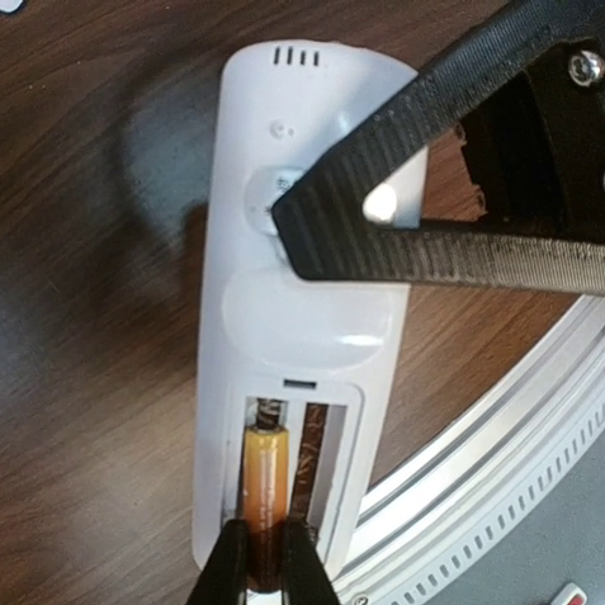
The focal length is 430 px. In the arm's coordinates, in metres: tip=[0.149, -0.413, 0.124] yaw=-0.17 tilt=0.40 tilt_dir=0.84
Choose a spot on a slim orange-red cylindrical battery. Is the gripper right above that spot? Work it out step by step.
Slim orange-red cylindrical battery: pixel (264, 447)
Where the gripper would land: (264, 538)
Offset right in the picture ≈ -0.001 m
Offset up in the picture ≈ 0.026 m
Picture right, in the arm's axes = (cos(yaw), sin(yaw)) = (cos(-0.17), sin(-0.17)) = (0.986, -0.169)
Picture up, in the arm's axes = (-sin(yaw), cos(yaw)) = (0.169, 0.986)
Move = offset right × picture right + offset up × picture up = -0.001 × (0.986, -0.169) + 0.026 × (0.169, 0.986) = (0.003, 0.026) m
Goal = tip + move = (0.149, -0.413) + (0.003, 0.026) = (0.152, -0.387) m
Distance to move = √(0.003² + 0.026²) = 0.026 m
Lined up (within 0.02 m)? 0.026 ≥ 0.02, so no
